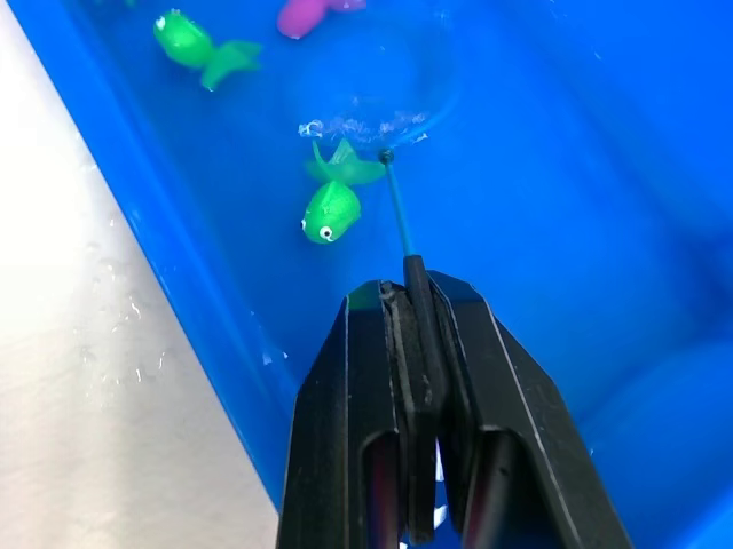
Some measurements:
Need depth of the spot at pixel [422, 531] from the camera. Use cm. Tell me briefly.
From the lens, the spot at pixel [422, 531] is about 6.6 cm away.
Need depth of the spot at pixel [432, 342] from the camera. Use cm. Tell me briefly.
From the lens, the spot at pixel [432, 342] is about 6.9 cm away.
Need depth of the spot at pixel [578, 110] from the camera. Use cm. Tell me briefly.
From the lens, the spot at pixel [578, 110] is about 17.9 cm away.
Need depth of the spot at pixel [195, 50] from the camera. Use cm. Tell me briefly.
From the lens, the spot at pixel [195, 50] is about 15.7 cm away.
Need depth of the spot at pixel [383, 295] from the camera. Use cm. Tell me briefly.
From the lens, the spot at pixel [383, 295] is about 7.8 cm away.
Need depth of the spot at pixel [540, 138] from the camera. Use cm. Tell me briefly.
From the lens, the spot at pixel [540, 138] is about 17.2 cm away.
